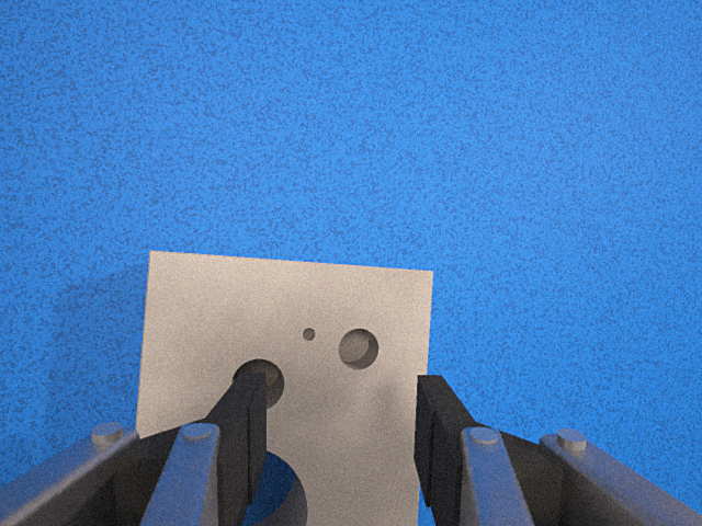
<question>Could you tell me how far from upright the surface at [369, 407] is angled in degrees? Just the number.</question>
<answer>90</answer>
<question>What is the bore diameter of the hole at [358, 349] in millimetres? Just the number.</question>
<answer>14</answer>
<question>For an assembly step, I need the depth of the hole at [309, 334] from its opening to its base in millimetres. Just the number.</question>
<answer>4</answer>
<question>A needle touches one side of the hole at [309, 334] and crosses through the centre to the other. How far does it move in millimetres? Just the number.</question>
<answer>4</answer>
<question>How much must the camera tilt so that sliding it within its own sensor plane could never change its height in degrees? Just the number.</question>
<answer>12</answer>
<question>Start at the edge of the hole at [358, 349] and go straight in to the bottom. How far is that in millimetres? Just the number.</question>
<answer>13</answer>
